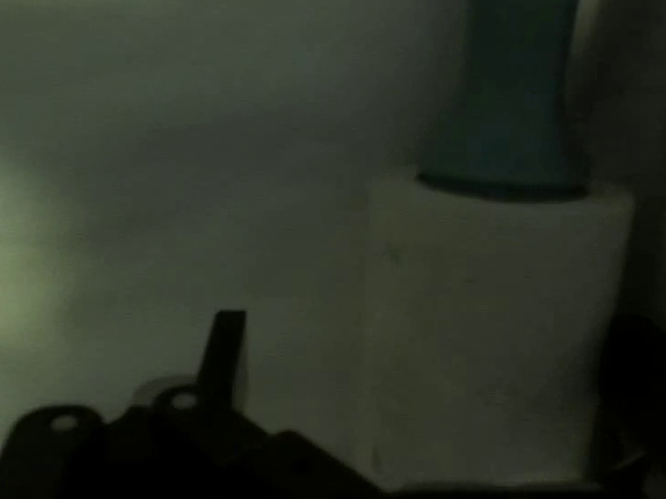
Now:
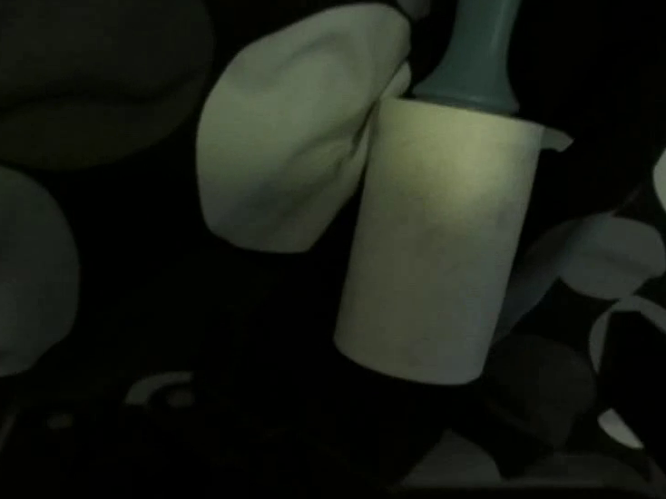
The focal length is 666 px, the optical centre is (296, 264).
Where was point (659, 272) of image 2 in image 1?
out of view
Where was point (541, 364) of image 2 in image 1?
out of view
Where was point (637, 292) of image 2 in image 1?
out of view
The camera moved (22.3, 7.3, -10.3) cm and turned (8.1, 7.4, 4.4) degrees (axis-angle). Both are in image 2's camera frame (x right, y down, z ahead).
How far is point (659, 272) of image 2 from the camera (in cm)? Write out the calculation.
Same point in image 1: out of view, so can't triangulate
Depth by eye ≈ 34.9 cm
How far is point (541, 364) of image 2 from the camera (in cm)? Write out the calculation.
Same point in image 1: out of view, so can't triangulate
Depth by eye ≈ 35.0 cm
